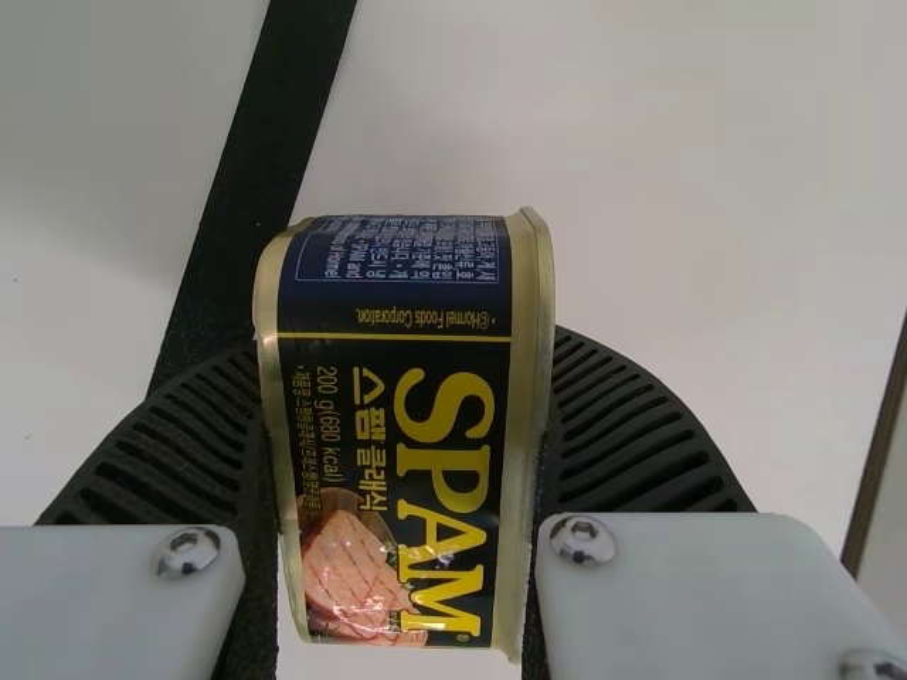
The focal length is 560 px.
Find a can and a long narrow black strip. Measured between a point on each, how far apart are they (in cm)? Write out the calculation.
Can: at (404, 329), depth: about 8.7 cm
Long narrow black strip: at (265, 155), depth: about 16.8 cm
Gap across the image: about 7.3 cm
Depth gap = 16.8 - 8.7 = 8.1 cm
Straight-line distance = sqrt(gap across the image^2 + depth gap^2) = sqrt(7.3^2 + 8.1^2) = 10.9 cm
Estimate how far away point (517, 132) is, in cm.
19.3
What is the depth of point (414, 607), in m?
0.10
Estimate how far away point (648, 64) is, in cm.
20.8
